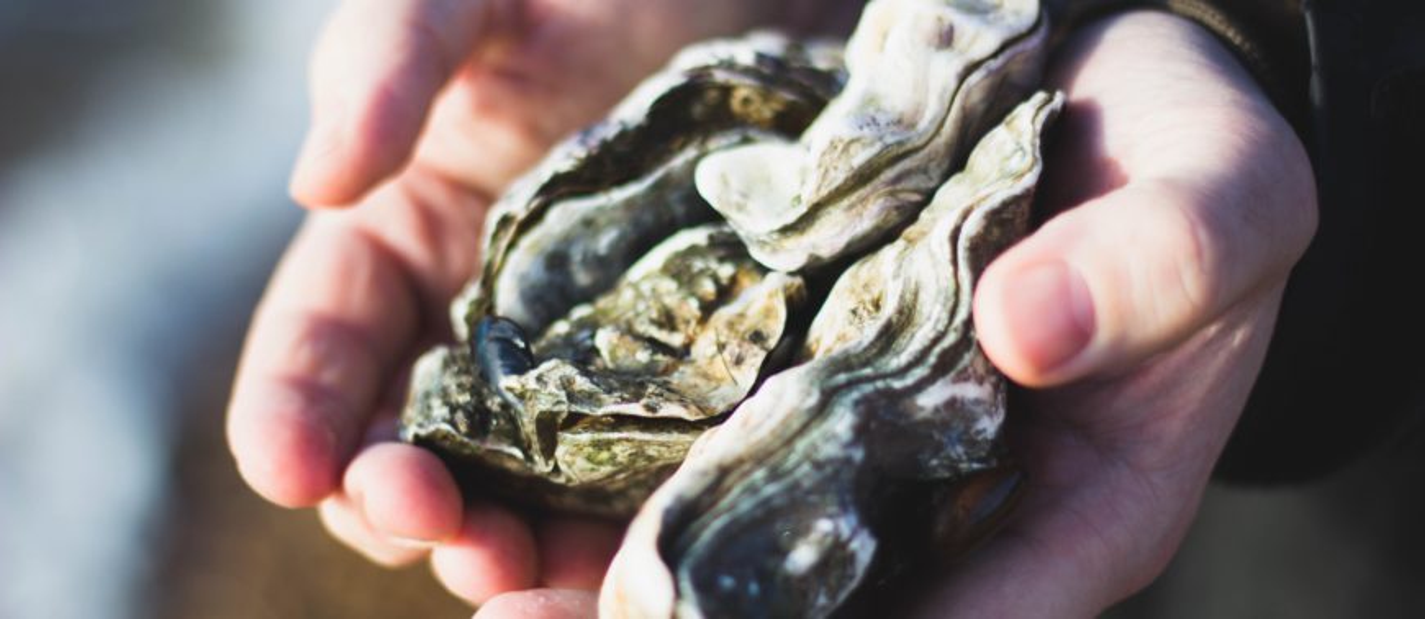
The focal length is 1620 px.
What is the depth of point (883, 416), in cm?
21.3
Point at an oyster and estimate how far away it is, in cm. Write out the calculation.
Pixel: (615, 303)
Edges: (497, 490), (778, 38)
Size in the image = √((778 − 497)² + (490 − 38)²) = 532 px
True size ≈ 8.7 cm
Distance = focal length × true size ÷ size in the image = 1620 × 8.7 ÷ 532 = 26.5 cm
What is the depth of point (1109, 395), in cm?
24.1
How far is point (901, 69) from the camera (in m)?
0.259
